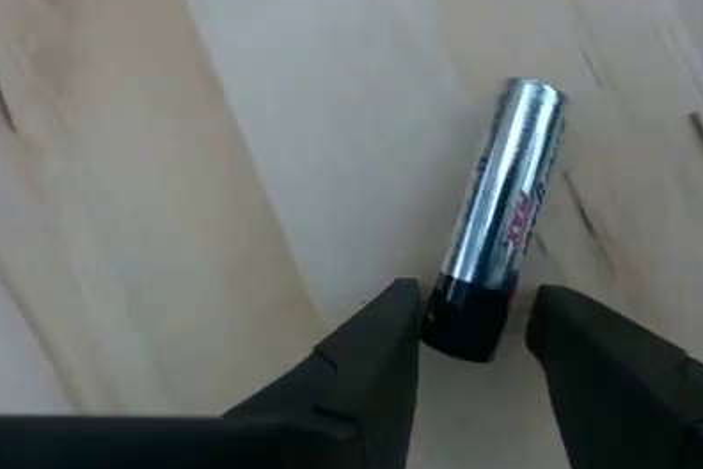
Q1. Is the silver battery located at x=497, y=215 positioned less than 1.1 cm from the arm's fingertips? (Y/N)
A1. N

